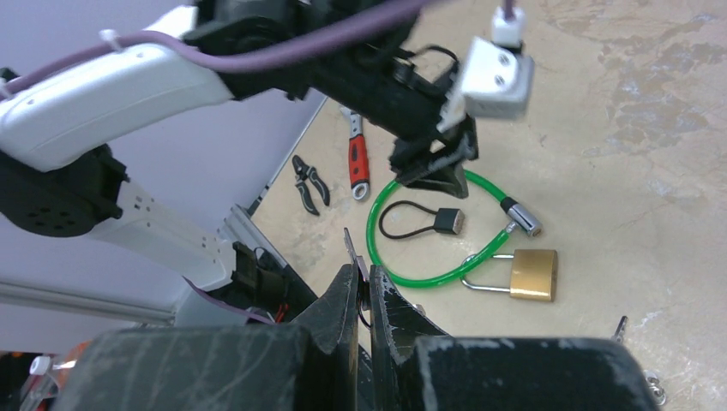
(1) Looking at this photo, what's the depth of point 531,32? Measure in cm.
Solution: Roughly 54.9 centimeters.
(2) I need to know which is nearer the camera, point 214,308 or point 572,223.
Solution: Point 572,223.
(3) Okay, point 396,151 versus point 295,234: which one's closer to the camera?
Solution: Point 396,151.
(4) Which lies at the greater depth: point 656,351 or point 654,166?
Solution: Point 654,166.
